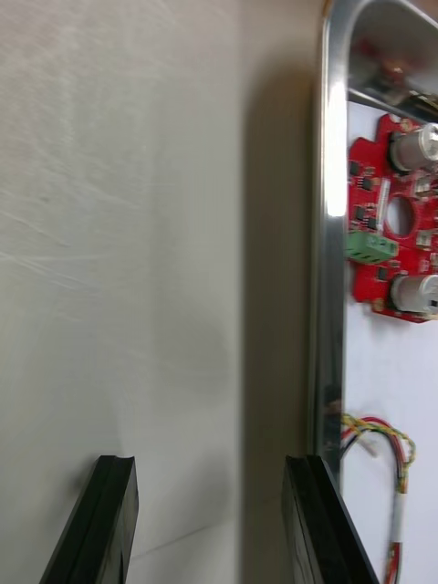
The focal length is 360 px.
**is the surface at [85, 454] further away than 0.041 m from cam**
yes

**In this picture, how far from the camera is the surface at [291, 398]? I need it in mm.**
141 mm

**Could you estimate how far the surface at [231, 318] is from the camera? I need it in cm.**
12.2 cm

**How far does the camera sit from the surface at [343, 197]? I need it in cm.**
10.9 cm

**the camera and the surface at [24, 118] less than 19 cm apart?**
yes

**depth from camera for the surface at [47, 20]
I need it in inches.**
3.6 in

